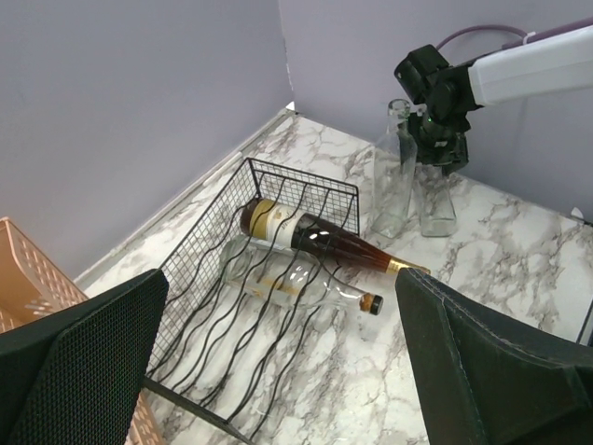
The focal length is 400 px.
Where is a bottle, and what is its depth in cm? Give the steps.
Pixel: (306, 279)
Endpoints: (220, 258), (381, 304)
Apparent span = sqrt((381 - 220)**2 + (304 - 258)**2) = 167 px
Physical span ~ 25.6 cm
Distance = focal length * physical span / apparent span = 400 * 25.6 / 167 = 61.3 cm
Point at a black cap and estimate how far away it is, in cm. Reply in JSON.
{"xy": [377, 302], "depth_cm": 56.6}
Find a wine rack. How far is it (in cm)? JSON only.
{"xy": [221, 363], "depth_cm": 60.5}
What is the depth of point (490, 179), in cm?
81.6
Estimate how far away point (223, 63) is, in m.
0.808
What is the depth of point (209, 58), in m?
0.774
